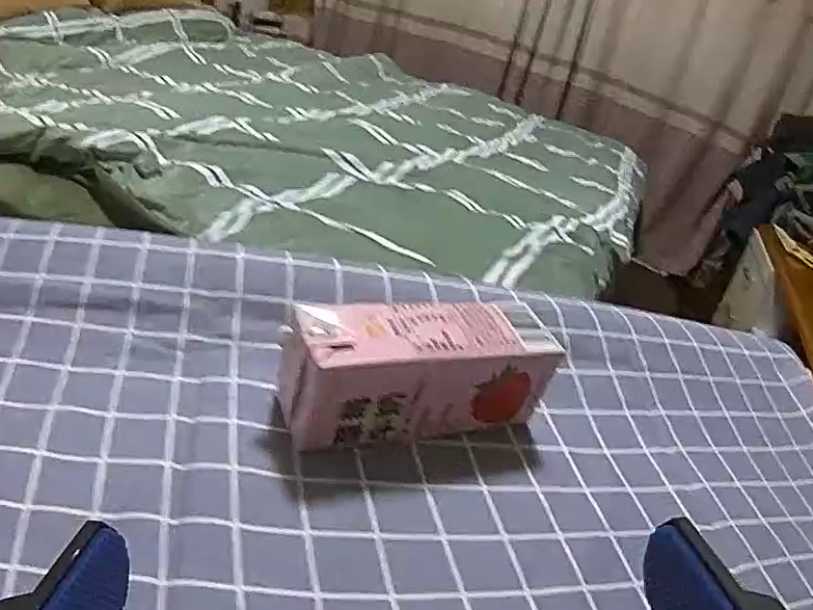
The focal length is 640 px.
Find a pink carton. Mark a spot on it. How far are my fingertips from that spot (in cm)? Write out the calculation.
Where the fingertips would meet: at (376, 521), depth ≈ 13.1 cm
Pink carton: at (363, 371), depth ≈ 24.2 cm
Forward = object depth − fingertip depth = 24.2 − 13.1 = 11.1 cm
Right of the fingertips ≈ -0.5 cm
Down from the fingertips ≈ -2.9 cm
Straight-line distance = √(forward² + right² + down²) = √(11.1² + (-0.5)² + (-2.9)²) = 11.5 cm
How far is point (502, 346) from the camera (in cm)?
27.0
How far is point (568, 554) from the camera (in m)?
0.24
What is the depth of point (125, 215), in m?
0.85
